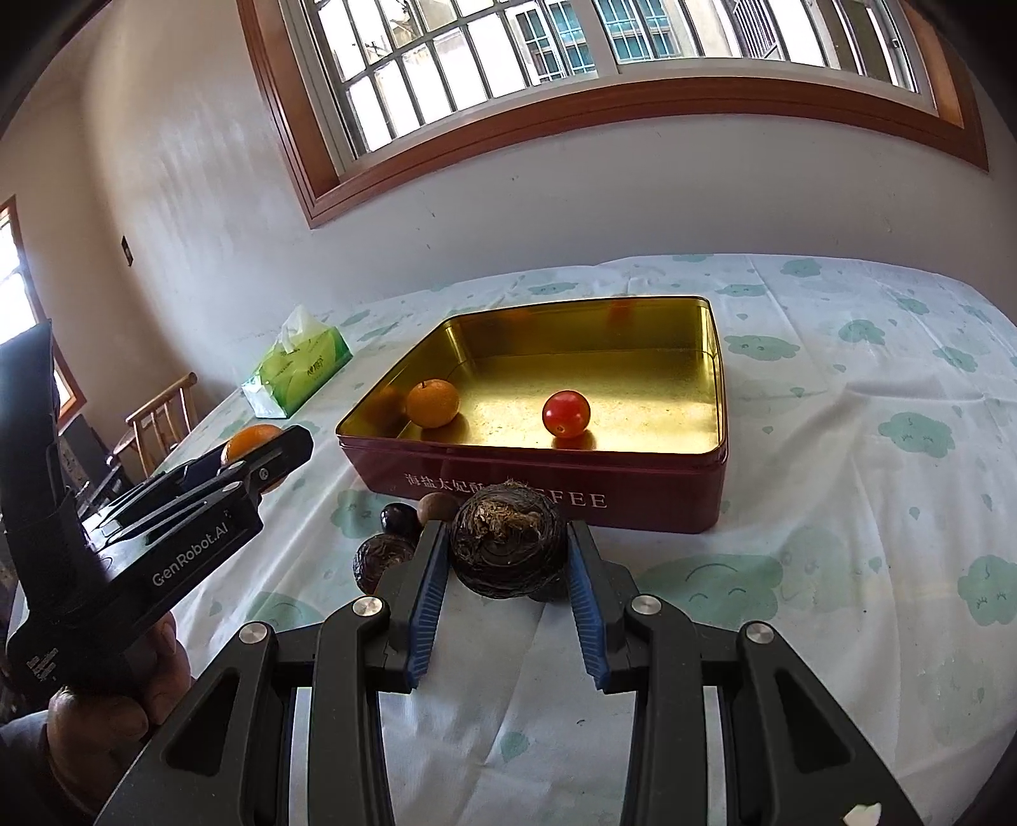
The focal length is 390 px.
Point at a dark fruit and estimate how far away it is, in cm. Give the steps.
Location: (506, 532)
Endpoints: (451, 540), (564, 540)
Size in pixels = 564 - 451 = 113 px
Actual size: about 3.4 cm
Depth = focal length * actual size / size in pixels = 390 * 3.4 / 113 = 11.7 cm
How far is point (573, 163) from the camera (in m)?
0.541
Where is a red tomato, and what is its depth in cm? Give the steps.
Location: (566, 411)
Endpoints: (542, 414), (590, 414)
Size in pixels = 590 - 542 = 48 px
Actual size: about 3.0 cm
Depth = focal length * actual size / size in pixels = 390 * 3.0 / 48 = 24.4 cm
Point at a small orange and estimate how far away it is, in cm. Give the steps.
Location: (432, 403)
Endpoints: (405, 403), (459, 403)
Size in pixels = 459 - 405 = 54 px
Actual size: about 4.1 cm
Depth = focal length * actual size / size in pixels = 390 * 4.1 / 54 = 29.6 cm
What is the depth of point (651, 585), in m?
0.156
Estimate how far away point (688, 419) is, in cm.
23.2
